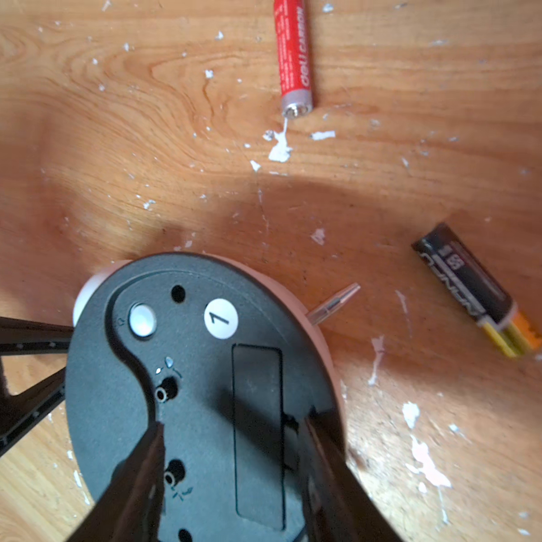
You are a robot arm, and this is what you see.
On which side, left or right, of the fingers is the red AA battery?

Right

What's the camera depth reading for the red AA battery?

Around 0.131 m

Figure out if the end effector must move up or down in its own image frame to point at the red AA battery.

Up

